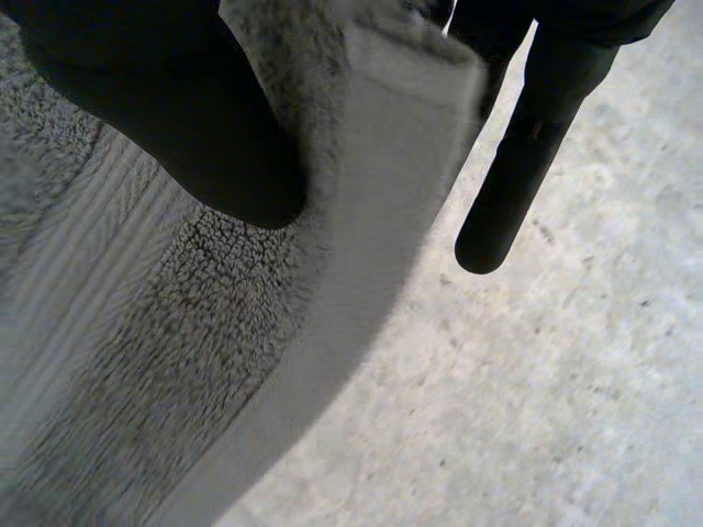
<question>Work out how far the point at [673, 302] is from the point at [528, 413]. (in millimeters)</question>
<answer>291</answer>
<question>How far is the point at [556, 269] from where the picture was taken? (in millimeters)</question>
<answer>600</answer>
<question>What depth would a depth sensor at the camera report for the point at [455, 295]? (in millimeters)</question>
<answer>562</answer>
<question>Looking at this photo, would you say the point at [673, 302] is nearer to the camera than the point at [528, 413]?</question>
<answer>No.</answer>
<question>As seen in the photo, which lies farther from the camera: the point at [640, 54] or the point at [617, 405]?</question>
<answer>point at [640, 54]</answer>
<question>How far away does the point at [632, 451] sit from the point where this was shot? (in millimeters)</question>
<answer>550</answer>
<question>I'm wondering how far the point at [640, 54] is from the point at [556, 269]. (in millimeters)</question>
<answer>456</answer>
